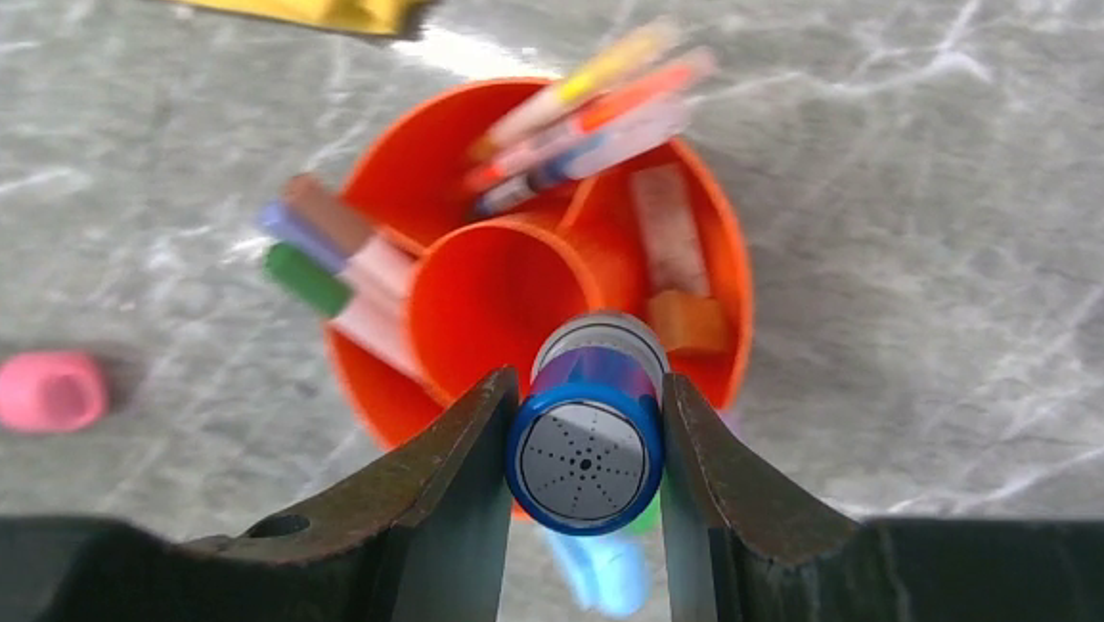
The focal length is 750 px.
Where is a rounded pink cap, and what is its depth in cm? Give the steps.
Location: (44, 393)
Edges: (47, 353), (47, 431)
Size in pixels = 431 − 353 = 78 px
Real size ≈ 4.0 cm
Distance from the camera = focal length × real size ÷ size in pixels = 750 × 4.0 ÷ 78 = 38.5 cm
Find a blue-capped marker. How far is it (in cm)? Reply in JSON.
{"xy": [584, 450], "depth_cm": 11.8}
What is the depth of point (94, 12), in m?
0.386
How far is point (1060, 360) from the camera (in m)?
0.301
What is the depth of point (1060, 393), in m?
0.303
